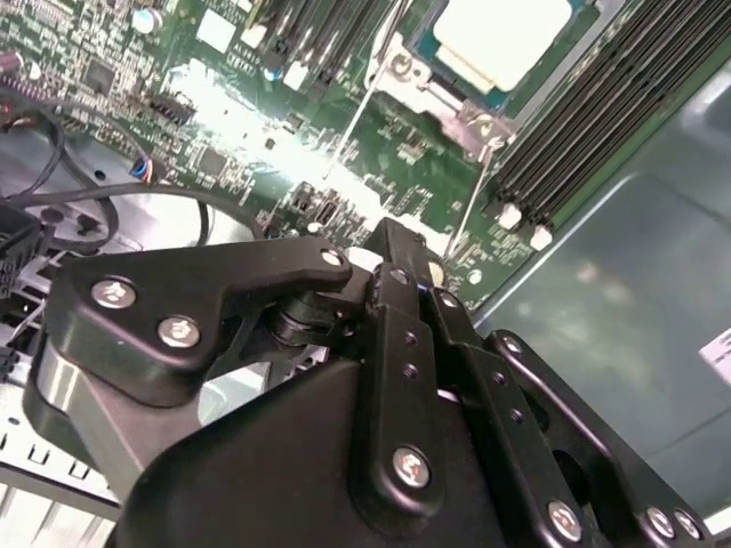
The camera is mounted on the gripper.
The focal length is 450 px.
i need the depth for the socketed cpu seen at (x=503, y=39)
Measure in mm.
approx. 183 millimeters
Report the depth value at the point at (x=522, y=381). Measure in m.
approx. 0.108 meters
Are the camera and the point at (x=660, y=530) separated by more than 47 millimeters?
yes
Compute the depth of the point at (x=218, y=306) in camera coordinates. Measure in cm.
approx. 7.9 centimeters
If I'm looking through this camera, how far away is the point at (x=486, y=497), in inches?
approx. 2.9 inches
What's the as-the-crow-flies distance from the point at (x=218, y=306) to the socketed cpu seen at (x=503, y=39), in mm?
approx. 167 millimeters
